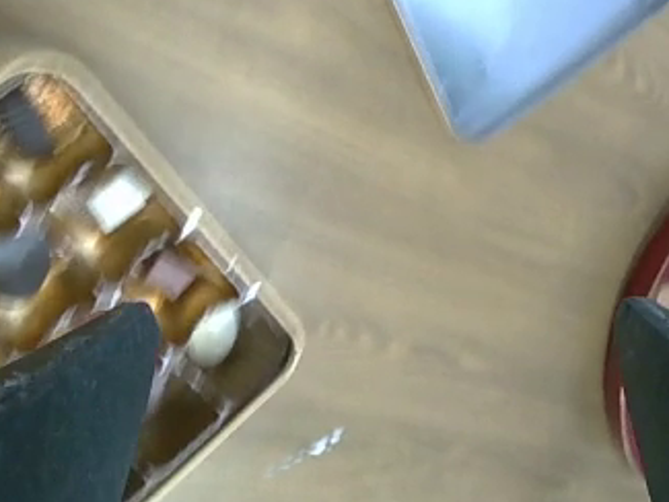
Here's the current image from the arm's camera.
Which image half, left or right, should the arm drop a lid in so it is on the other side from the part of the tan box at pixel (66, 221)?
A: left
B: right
B
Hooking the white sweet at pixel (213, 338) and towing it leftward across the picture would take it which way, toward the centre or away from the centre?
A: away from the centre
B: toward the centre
A
